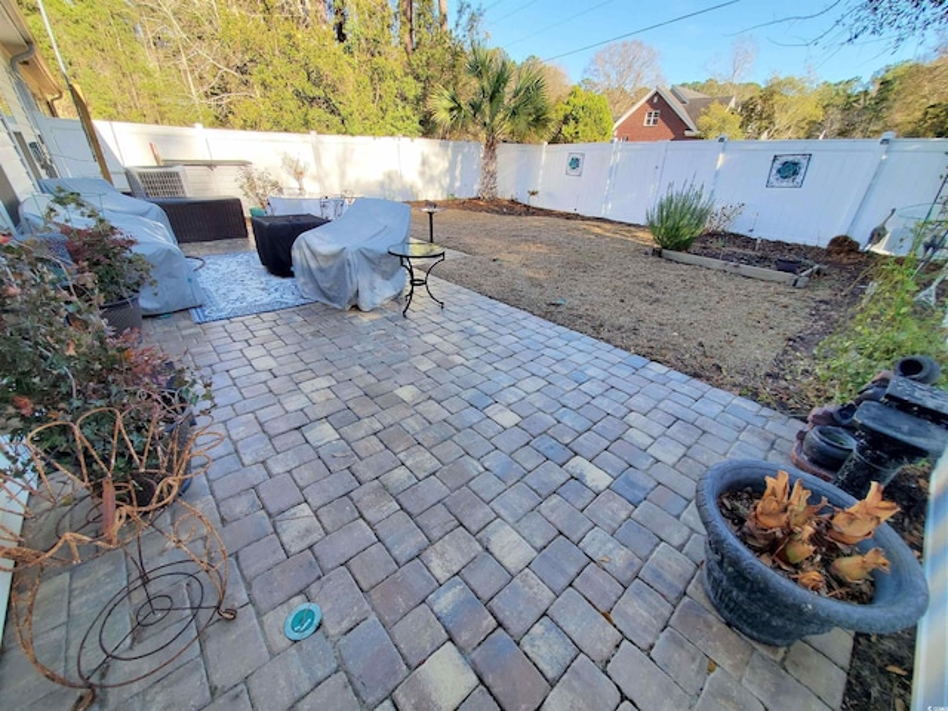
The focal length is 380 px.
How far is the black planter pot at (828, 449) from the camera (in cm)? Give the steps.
Edge pixels: (805, 435), (848, 456)
Actual span ≈ 24.8 cm
Span in the image = √((848 − 805)² + (456 − 435)²) = 48 px
Depth = focal length × actual span / span in the image = 380 × 24.8 / 48 = 196.3 cm
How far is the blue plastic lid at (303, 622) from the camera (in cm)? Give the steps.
Edge pixels: (303, 603), (303, 640)
Actual span ≈ 13.1 cm
Span in the image = 640 − 603 = 37 px
Depth = focal length × actual span / span in the image = 380 × 13.1 / 37 = 134.5 cm
